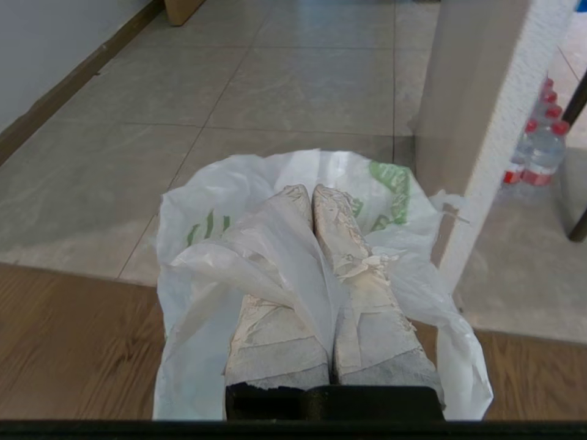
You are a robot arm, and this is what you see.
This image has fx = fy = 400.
At what distance from the camera does the surface at x=425, y=26 appear (cm)? No need to be exact. 174 cm
the surface at x=233, y=41 or the surface at x=522, y=113 nearer to camera the surface at x=522, y=113
please estimate depth for the surface at x=79, y=142
Measure in cm. No need to be exact. 126 cm
Which of the two, the surface at x=215, y=96 or the surface at x=136, y=157, is further from the camera? the surface at x=215, y=96
The surface at x=215, y=96 is how far from the surface at x=233, y=41 (cm)? No need to be exact. 47 cm
distance camera the surface at x=559, y=352
Measure in cm. No need to be exact. 74 cm
What distance separates the surface at x=522, y=113 from the surface at x=559, y=352 (cm)? No need to be exact. 51 cm
